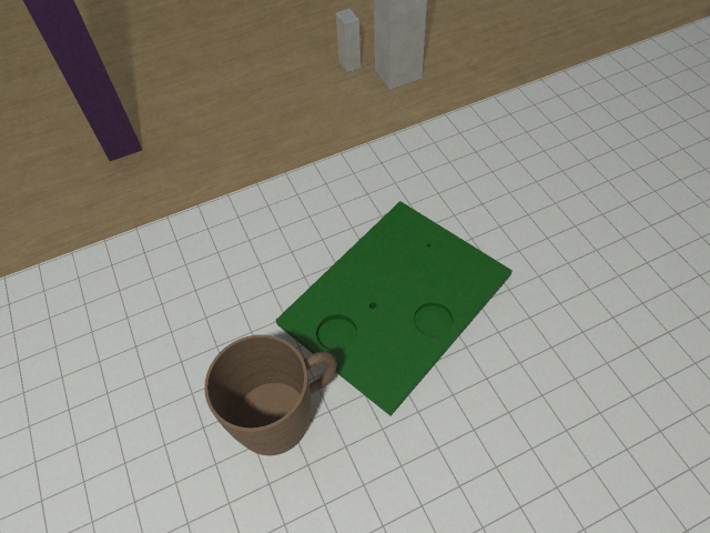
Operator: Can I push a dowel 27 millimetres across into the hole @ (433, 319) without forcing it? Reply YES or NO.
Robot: YES.
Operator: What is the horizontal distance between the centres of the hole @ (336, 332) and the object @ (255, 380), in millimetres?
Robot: 107 millimetres.
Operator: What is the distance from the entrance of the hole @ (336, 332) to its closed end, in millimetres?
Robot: 10 millimetres.
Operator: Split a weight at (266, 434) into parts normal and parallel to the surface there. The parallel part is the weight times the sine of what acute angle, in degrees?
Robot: 89°.
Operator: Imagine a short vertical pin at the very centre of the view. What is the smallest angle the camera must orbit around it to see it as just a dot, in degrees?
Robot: 34°.
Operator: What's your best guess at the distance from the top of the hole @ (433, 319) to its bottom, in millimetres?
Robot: 7 millimetres.
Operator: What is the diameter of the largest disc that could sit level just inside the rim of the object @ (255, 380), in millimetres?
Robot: 82 millimetres.
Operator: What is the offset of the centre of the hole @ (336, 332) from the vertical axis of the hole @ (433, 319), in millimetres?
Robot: 102 millimetres.
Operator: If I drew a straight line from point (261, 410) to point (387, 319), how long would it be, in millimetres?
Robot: 158 millimetres.
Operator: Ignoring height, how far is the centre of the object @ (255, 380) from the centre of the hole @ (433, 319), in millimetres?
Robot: 191 millimetres.
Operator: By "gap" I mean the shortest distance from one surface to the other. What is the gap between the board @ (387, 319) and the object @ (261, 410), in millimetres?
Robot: 20 millimetres.
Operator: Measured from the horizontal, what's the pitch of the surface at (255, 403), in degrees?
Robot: 0°.
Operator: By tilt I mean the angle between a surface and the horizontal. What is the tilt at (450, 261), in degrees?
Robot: 0°.
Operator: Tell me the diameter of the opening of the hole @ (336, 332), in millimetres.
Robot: 43 millimetres.
